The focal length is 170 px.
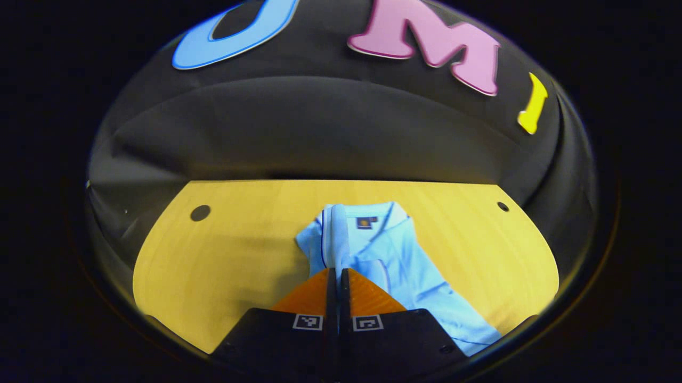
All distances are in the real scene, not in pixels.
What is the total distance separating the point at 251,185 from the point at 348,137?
0.249 metres

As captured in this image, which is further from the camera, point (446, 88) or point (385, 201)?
point (385, 201)

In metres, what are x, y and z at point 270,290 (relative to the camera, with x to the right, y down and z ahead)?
(-0.091, 0.143, 0.178)

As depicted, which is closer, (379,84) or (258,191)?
(379,84)

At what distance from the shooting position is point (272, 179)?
372 millimetres

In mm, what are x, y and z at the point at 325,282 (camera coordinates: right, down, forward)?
(-10, 74, 111)

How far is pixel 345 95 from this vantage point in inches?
8.36

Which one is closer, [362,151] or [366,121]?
[366,121]

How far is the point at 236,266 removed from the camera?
0.649 ft

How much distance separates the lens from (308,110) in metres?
0.229

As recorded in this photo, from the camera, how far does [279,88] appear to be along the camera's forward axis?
190 millimetres

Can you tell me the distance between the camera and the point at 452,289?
17.6 centimetres

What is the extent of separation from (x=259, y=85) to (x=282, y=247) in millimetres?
281

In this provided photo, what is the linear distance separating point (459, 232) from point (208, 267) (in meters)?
0.463

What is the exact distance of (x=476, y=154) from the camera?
32.4 cm

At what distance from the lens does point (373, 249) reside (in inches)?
9.25

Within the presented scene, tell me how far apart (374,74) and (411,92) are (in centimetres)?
7.0
